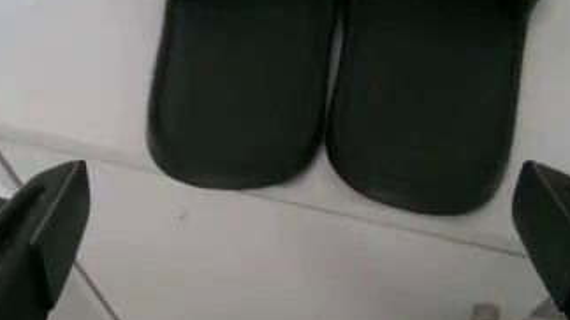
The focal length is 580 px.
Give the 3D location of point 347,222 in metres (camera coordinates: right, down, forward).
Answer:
(0.028, 0.029, 0.262)

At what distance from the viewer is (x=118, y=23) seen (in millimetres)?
314

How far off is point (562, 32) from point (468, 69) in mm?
89

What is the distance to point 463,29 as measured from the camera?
0.952ft

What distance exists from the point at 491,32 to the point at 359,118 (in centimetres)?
8.4

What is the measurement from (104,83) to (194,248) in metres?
0.102

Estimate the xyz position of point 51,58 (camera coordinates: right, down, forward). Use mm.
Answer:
(-119, -52, 295)

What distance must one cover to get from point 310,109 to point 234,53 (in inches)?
1.89

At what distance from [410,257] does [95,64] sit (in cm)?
18.4

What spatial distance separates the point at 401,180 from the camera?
0.809ft

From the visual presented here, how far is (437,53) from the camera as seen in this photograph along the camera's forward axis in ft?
0.929

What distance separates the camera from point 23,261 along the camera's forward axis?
0.315 ft

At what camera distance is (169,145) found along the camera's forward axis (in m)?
0.252

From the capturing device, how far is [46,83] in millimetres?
285

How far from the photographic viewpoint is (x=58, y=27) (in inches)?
12.23

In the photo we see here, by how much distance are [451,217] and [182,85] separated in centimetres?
13.6

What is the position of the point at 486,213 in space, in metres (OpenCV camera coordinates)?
(0.089, 0.024, 0.257)

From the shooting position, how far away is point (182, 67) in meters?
0.275
